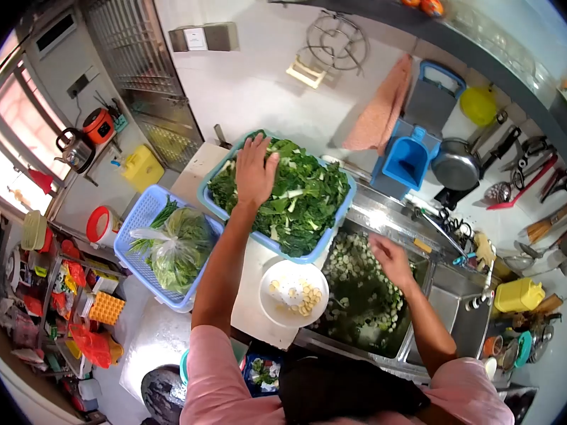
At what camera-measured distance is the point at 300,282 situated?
2.386ft

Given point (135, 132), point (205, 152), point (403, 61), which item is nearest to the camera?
point (403, 61)

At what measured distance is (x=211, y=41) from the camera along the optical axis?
1.513 ft

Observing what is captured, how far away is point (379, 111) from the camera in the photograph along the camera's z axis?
43.4 centimetres

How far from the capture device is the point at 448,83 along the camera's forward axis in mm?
310

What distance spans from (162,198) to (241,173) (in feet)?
1.774

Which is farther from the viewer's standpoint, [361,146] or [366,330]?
[366,330]

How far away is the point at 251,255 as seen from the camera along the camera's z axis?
0.794 metres

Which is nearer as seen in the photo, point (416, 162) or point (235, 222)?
point (235, 222)

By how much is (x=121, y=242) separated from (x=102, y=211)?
1.118 meters

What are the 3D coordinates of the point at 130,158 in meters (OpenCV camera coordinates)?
(-1.402, -0.498, 1.589)

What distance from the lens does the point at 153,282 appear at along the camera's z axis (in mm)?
655

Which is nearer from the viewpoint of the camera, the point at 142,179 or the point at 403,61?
the point at 403,61

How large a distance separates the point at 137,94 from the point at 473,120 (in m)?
2.086

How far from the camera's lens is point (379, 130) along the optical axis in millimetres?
475

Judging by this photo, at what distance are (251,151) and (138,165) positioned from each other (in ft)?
5.592

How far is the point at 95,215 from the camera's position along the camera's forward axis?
54.79 inches

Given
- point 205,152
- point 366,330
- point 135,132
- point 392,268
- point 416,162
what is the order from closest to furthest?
point 392,268 < point 416,162 < point 366,330 < point 205,152 < point 135,132

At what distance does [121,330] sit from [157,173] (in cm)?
157.3

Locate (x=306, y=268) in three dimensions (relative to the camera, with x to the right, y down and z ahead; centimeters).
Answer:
(8.0, 19.5, 73.6)

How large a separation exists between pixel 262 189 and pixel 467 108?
1.675 ft

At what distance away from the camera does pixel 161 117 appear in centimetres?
131.6

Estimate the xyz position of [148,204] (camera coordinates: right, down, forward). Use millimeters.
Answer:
(-571, -33, 796)
